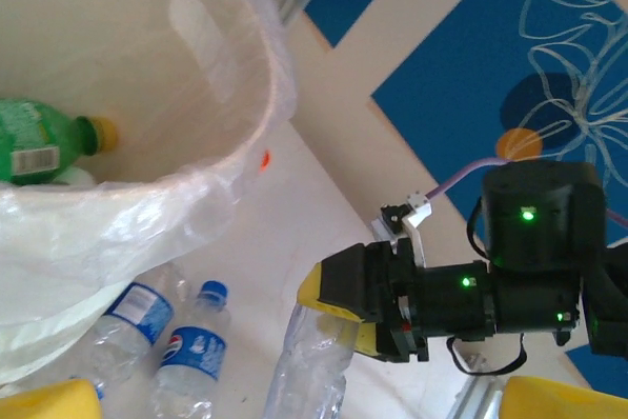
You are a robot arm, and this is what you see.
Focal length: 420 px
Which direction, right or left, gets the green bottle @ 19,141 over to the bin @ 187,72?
Right.
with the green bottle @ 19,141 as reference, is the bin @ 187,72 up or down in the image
Up.
